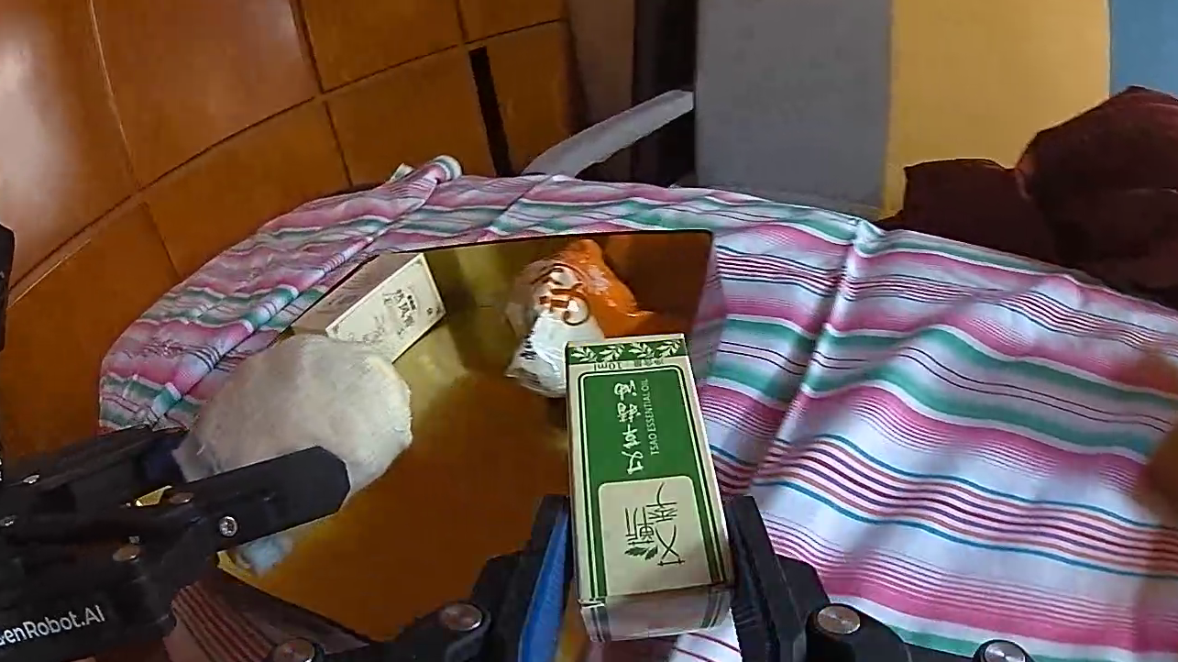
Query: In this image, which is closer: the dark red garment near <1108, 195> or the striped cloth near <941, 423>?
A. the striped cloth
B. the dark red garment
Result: A.
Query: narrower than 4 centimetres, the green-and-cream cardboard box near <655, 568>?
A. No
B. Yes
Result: B.
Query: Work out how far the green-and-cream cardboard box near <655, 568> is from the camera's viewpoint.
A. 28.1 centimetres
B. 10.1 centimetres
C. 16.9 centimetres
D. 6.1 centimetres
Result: B.
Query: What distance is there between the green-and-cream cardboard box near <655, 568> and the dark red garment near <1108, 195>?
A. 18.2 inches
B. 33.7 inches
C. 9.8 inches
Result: A.
